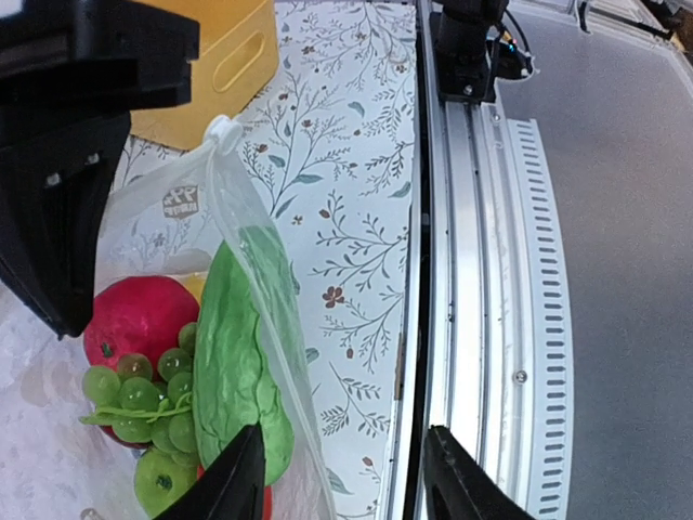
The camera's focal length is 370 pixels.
Question: Trimming the picture strip by strip from its bottom, does the red fruit @ <143, 311> survive longer than the green apple @ <162, 481>?
Answer: yes

Question: Which image direction, right or left, takes a centred tool toward the green apple @ <162, 481>?
Answer: left

Question: In pixel coordinates with the origin at the top-left and y increasing downward, which has the larger y value: the red fruit @ <143, 311> or the green apple @ <162, 481>?
Answer: the green apple

